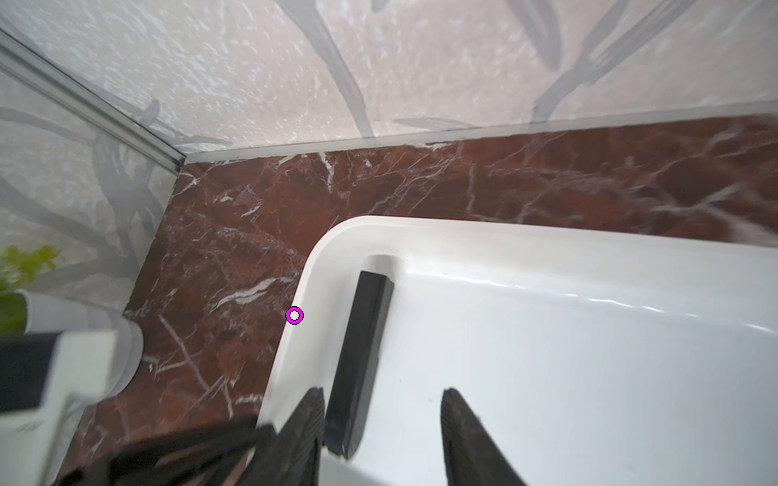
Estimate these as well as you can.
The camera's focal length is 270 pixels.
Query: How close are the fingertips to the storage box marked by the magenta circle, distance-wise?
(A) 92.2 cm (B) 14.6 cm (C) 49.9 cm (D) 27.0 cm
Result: (B) 14.6 cm
